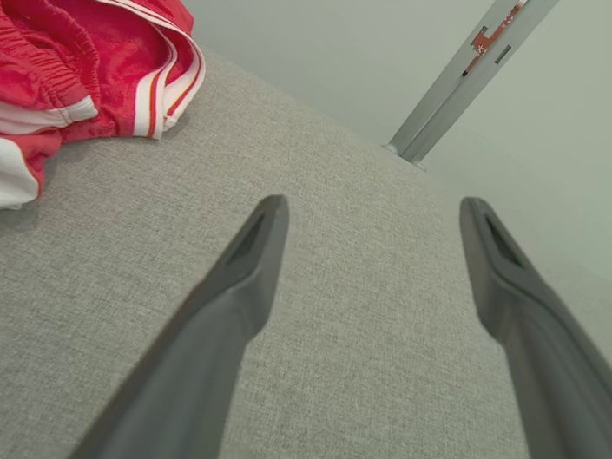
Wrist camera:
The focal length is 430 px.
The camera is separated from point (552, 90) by 0.65 meters.
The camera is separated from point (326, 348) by 0.24 meters.
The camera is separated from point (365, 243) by 0.31 meters.
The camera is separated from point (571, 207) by 0.79 meters.
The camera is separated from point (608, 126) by 0.67 meters.
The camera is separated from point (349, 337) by 0.25 meters.
